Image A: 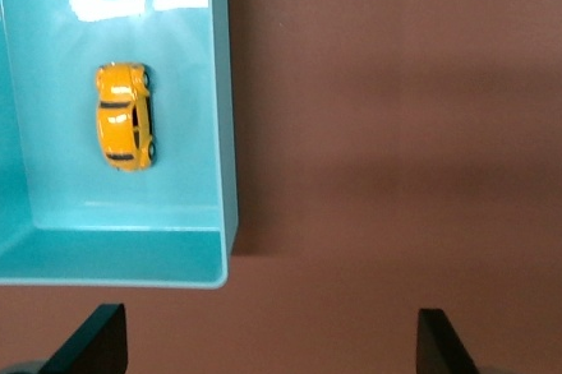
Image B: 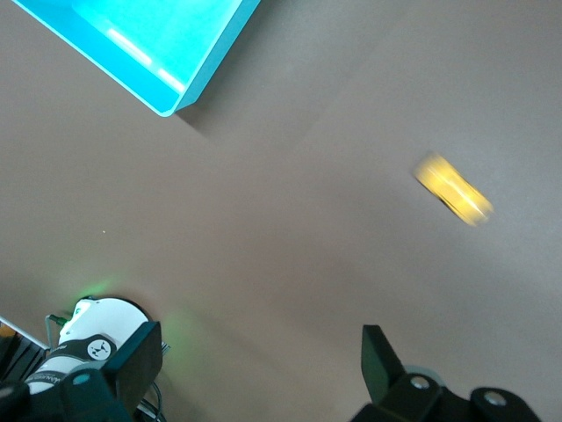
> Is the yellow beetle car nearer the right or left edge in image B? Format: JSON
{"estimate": "right"}
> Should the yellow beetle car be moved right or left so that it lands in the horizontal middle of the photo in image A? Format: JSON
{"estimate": "right"}
